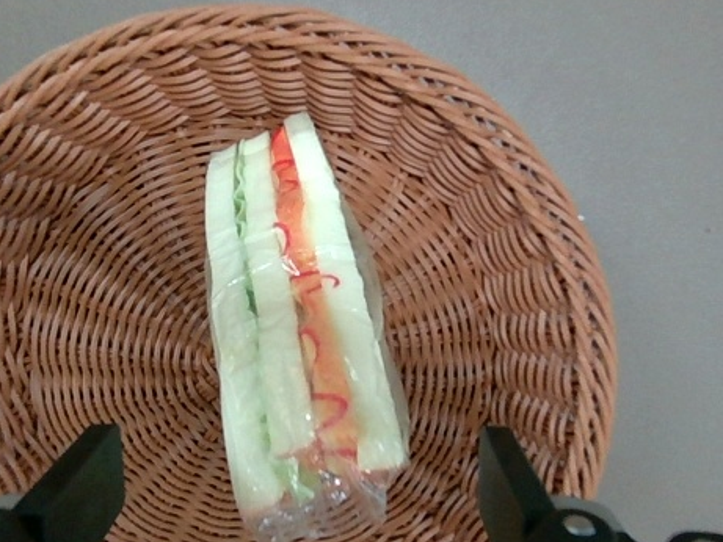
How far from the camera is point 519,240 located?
0.809ft

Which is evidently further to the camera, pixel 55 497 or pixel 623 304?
pixel 623 304

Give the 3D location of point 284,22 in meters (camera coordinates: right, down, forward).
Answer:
(-0.028, -0.091, 0.218)

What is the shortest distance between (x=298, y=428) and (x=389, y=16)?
0.193 metres

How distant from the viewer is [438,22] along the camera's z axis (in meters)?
0.273

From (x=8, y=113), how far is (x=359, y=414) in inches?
6.69

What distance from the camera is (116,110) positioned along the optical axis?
242 mm

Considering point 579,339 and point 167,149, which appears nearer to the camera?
point 579,339

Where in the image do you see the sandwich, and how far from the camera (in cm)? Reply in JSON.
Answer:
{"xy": [301, 343], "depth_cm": 18.1}

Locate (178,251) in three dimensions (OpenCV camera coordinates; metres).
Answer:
(-0.082, -0.009, 0.270)

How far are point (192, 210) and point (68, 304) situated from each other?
0.073 m

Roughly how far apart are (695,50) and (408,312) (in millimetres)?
180

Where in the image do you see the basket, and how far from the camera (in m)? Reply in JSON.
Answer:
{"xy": [19, 249], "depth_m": 0.265}

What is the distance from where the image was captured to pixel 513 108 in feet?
0.917

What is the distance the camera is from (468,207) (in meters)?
0.259

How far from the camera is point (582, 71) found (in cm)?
27.8

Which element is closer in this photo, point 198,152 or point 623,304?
point 198,152

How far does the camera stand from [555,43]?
10.86 inches

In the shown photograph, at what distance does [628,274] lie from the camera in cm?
29.3
